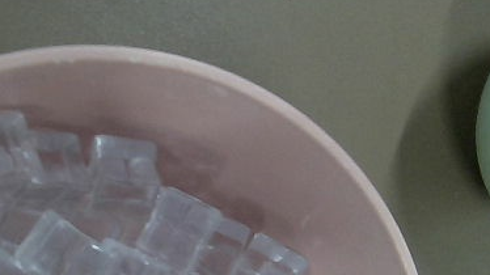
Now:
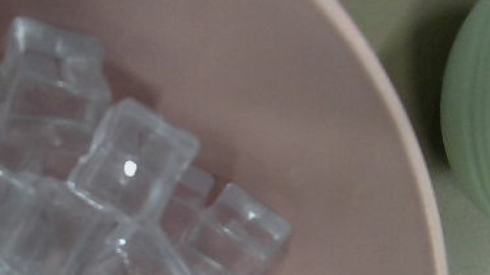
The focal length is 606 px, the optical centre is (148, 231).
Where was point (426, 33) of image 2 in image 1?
[460, 82]
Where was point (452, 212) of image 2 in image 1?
out of view
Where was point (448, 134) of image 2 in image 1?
[482, 170]
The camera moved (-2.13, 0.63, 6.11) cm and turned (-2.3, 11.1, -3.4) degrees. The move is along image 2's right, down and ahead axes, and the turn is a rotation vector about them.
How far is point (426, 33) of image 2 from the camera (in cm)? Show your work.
Same point in image 1: (460, 82)
Lens distortion: small
With the camera's turn undone = (460, 82) rotated by (2.3, -11.1, 3.4) degrees = (334, 83)
Parallax in x = 334 - 426 = -92 px
Pixels from centre = 334 - 148 = 186 px
Depth = (focal length × move right - pixels from centre × move ahead) / parallax = (606 × (-2.13) - 186 × 6.11) / (-92) = (-1290.78 - 1136.46) / (-92) = -2427.24 / (-92) = 26.4 cm
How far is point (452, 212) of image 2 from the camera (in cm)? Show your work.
Same point in image 1: out of view, so can't triangulate
Depth by eye ≈ 28.8 cm
